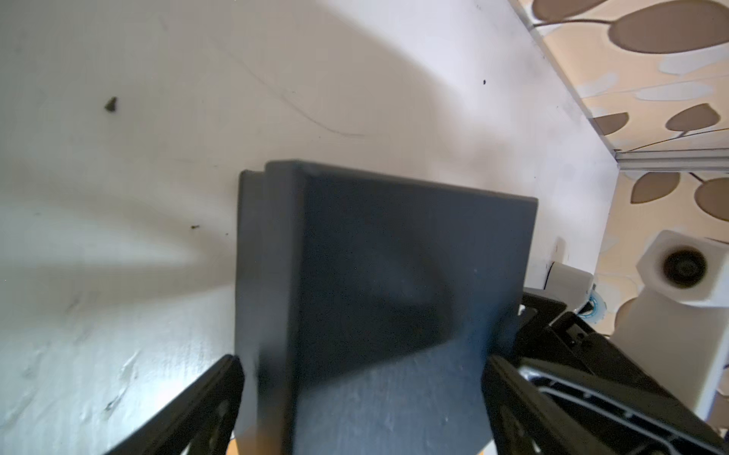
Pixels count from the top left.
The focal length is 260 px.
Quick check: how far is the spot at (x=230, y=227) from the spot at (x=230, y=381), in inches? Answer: I'd say 2.5 in.
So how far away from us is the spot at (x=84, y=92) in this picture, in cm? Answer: 9.0 cm.
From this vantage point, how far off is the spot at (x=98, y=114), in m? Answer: About 0.092 m from the camera.
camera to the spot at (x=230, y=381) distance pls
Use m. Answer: About 0.088 m.
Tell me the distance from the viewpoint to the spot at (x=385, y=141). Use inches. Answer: Close to 6.7 in.
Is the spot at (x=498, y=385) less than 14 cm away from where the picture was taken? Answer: Yes.
